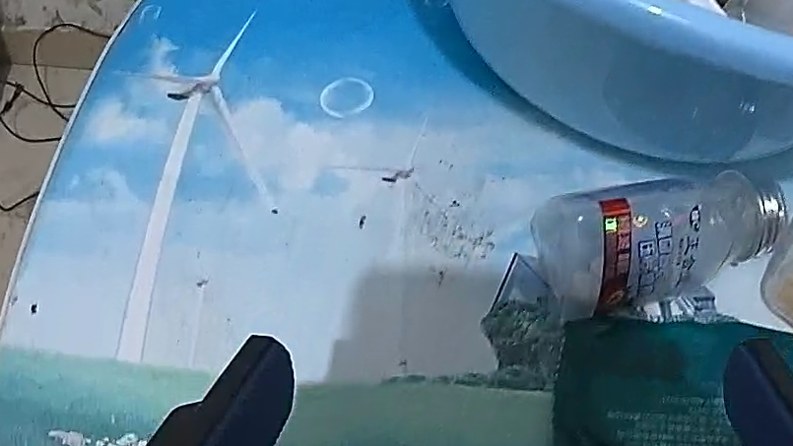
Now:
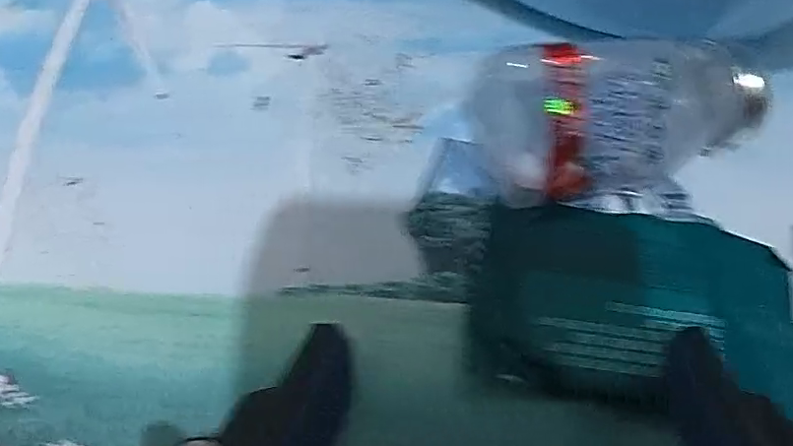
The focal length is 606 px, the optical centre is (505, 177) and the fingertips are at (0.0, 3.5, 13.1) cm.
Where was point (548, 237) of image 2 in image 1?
[613, 347]
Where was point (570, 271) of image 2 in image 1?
[631, 374]
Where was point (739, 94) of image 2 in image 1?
[760, 218]
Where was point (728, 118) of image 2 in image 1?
[749, 240]
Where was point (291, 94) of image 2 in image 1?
[386, 213]
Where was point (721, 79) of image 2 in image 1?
[744, 208]
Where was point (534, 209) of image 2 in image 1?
[593, 322]
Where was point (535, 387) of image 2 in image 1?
out of view
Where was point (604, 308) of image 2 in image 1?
[659, 401]
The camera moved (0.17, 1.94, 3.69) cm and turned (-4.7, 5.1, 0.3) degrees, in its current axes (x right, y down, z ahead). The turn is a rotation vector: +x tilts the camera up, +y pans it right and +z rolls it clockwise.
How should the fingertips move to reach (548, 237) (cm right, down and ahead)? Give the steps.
Match in image 1: (613, 347)
Lens distortion: too large to triangulate
Depth by eye ≈ 14.4 cm
Right of the camera = (x − centre x) × depth ÷ focal length = (548 − 505) × 14.4 ÷ 606 = 1.0 cm
Down from the camera = (y − centre y) × depth ÷ focal length = (237 − 177) × 14.4 ÷ 606 = 1.4 cm
From the fingertips = (right, down, depth) − fingertips = (1.0, 1.4, 14.4) − (0.0, 3.5, 13.1) = (1.0, -2.1, 1.3) cm
Between the fingers? no
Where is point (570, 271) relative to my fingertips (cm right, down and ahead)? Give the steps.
Match in image 1: (631, 374)
Lens distortion: too large to triangulate
Depth by eye ≈ 13.9 cm
Right of the camera = (x − centre x) × depth ÷ focal length = (570 − 505) × 13.9 ÷ 606 = 1.5 cm
Down from the camera = (y − centre y) × depth ÷ focal length = (271 − 177) × 13.9 ÷ 606 = 2.2 cm
From the fingertips = (right, down, depth) − fingertips = (1.5, 2.2, 13.9) − (0.0, 3.5, 13.1) = (1.5, -1.3, 0.8) cm
Between the fingers? maybe
